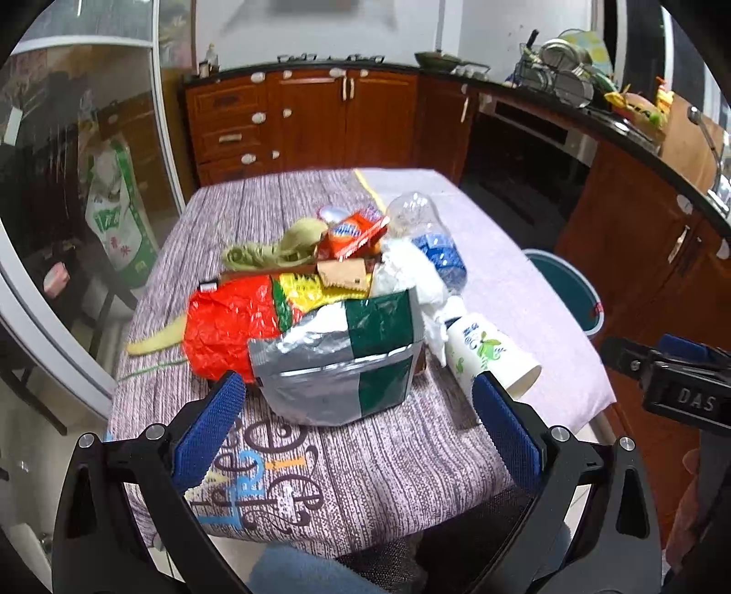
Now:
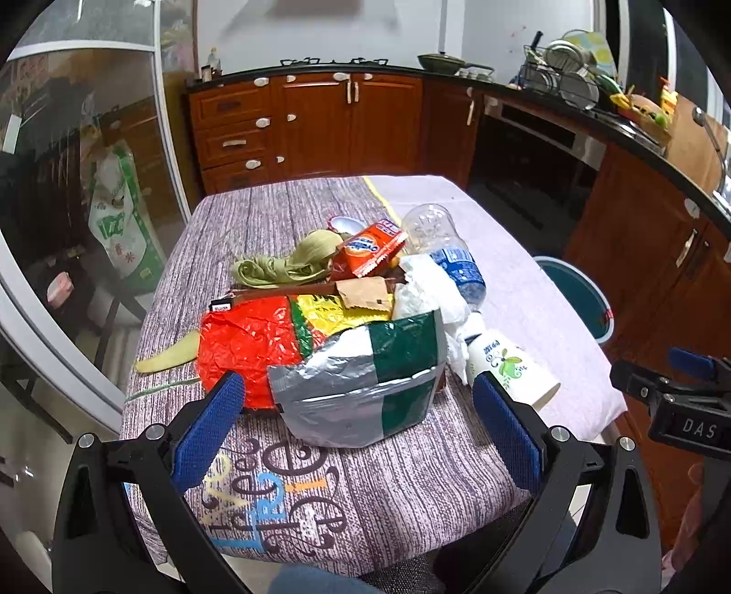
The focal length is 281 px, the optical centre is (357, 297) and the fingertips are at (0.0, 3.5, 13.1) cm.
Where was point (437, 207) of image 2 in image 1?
[421, 196]
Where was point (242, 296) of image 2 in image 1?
[228, 276]
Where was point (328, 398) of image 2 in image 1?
[304, 372]
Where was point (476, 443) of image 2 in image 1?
[456, 427]
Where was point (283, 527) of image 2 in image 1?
[261, 503]
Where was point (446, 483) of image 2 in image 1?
[424, 465]
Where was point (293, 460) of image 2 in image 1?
[273, 438]
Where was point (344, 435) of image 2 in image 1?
[321, 411]
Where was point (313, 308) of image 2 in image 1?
[293, 287]
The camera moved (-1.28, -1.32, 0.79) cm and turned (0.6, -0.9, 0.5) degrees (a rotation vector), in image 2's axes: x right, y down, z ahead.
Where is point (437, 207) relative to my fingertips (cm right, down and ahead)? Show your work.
Same point in image 1: (421, 196)
Lens distortion: too large to triangulate
Estimated depth ≈ 29.8 cm
Right of the camera ≈ 9.1 cm
Down from the camera ≈ -10.1 cm
Offset = (right, down, depth) - fingertips = (9.1, -10.1, 29.8) - (0.0, 3.5, 13.1) = (9.1, -13.6, 16.7) cm
Between the fingers? no
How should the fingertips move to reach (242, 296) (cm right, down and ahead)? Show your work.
Same point in image 1: (228, 276)
Lens distortion: too large to triangulate
Estimated depth ≈ 21.4 cm
Right of the camera ≈ -9.3 cm
Down from the camera ≈ -0.1 cm
Offset = (right, down, depth) - fingertips = (-9.3, -0.1, 21.4) - (0.0, 3.5, 13.1) = (-9.3, -3.6, 8.3) cm
Between the fingers? no
